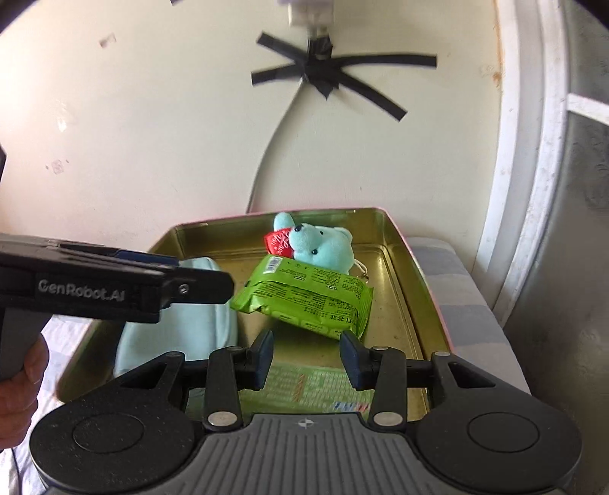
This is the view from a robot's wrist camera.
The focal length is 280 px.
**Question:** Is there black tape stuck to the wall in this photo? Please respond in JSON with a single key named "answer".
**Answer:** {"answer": "yes"}

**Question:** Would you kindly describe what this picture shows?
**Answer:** A black gripper is positioned before a shiny tray holding a light blue plush toy, green packages and a pale blue item, with a taped wall behind it and part of a hand at the left edge.

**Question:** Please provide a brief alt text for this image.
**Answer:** Robotic gripper facing a tray of assorted items

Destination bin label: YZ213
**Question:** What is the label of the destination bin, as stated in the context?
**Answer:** YZ213

**Question:** Pixel (266, 173) closer than 20 cm to the lens?
**Answer:** Nope.

**Question:** For this image, is the point located at (468, 305) less than 50 cm away from the camera?
**Answer:** Yep.

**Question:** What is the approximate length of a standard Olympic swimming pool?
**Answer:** A standard Olympic swimming pool is 50 metres long.

**Question:** Given pixel (184, 75) and pixel (401, 427), return the one farther from the camera.
**Answer:** Pixel (184, 75) is more distant.

**Question:** If I drew a straight line from pixel (104, 182) to the point located at (468, 305), how long would it be? Use centimeters.
**Answer:** Around 56.1 cm, point to point.

